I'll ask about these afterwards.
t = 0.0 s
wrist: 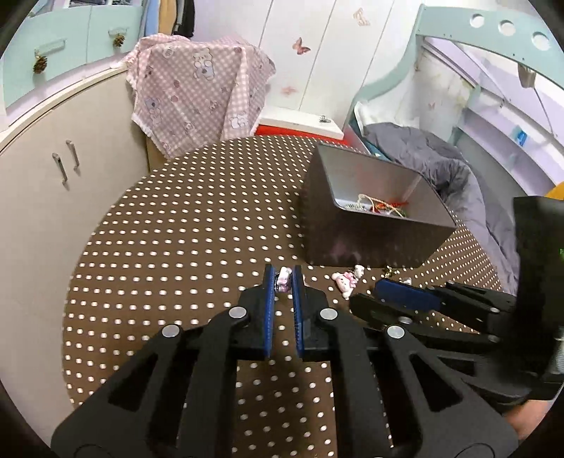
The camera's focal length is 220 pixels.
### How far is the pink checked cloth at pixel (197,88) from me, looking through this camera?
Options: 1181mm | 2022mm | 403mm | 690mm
690mm

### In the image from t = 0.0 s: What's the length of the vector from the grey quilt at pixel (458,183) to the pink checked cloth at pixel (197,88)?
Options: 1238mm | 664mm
1238mm

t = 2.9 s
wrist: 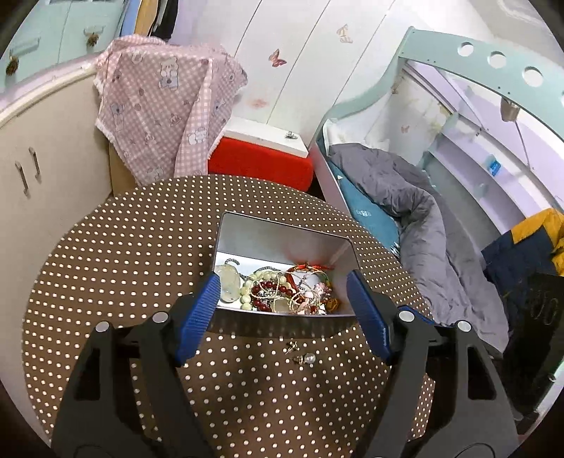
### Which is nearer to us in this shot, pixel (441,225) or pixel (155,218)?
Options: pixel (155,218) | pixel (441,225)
pixel (155,218)

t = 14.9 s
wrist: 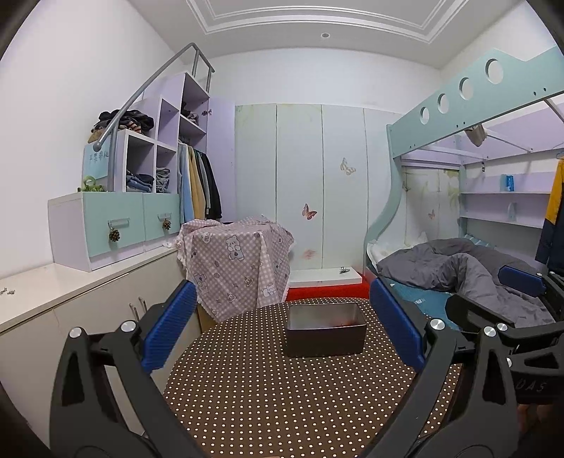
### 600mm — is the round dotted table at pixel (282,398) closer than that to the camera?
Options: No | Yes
Yes

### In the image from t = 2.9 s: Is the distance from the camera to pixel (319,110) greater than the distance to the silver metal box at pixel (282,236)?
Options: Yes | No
Yes

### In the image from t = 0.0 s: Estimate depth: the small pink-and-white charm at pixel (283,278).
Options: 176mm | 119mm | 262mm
119mm

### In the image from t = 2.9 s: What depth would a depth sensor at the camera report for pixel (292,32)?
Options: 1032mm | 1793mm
1032mm

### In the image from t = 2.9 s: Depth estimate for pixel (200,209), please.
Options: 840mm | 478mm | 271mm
271mm

